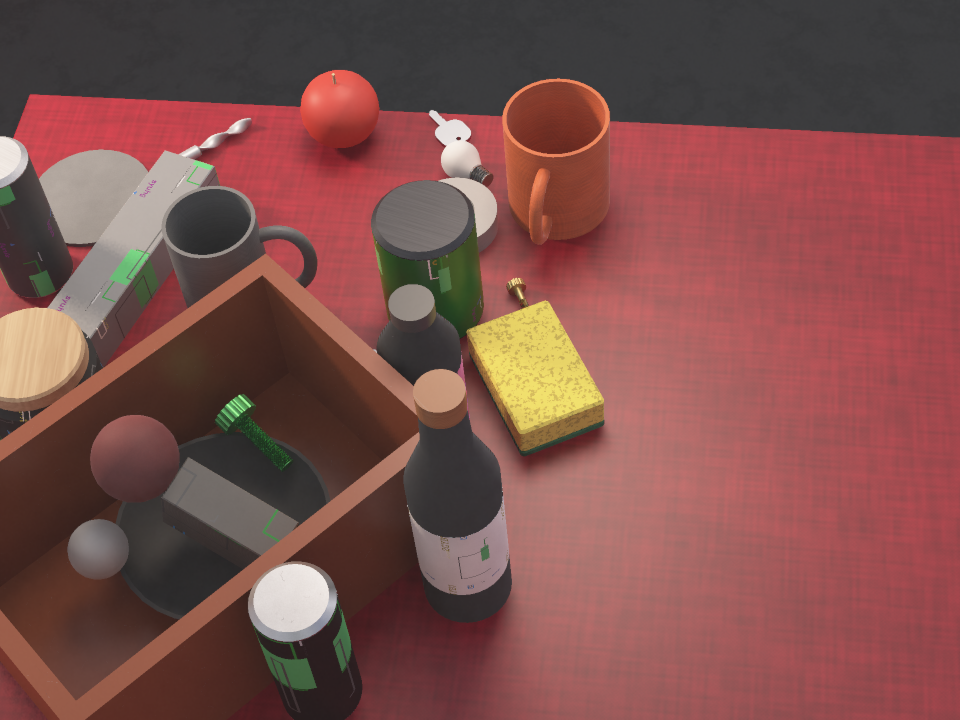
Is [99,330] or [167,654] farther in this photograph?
[99,330]

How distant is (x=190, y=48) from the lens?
2.723 m

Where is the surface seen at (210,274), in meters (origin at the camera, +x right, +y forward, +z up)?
(-0.192, 1.200, 0.061)

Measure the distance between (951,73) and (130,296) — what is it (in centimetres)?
168.3

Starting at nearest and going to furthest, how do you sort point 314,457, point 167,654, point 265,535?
point 167,654
point 265,535
point 314,457

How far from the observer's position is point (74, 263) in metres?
1.334

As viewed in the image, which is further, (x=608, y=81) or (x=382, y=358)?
(x=608, y=81)

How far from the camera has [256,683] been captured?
109.9 centimetres

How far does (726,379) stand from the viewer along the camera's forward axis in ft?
4.034

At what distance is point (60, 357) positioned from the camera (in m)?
1.155

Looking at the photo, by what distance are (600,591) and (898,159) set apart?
452 millimetres

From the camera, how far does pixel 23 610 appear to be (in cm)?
115.3

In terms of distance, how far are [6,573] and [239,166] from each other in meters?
0.399

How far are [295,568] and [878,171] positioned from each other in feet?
1.975

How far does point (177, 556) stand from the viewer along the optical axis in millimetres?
1165

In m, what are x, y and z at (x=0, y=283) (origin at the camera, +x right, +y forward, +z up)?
(-0.377, 1.327, 0.060)

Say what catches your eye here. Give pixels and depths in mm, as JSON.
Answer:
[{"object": "bottle", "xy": [456, 505], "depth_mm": 1011}, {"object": "box", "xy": [222, 515], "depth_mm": 1088}]

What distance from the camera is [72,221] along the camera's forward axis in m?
1.355
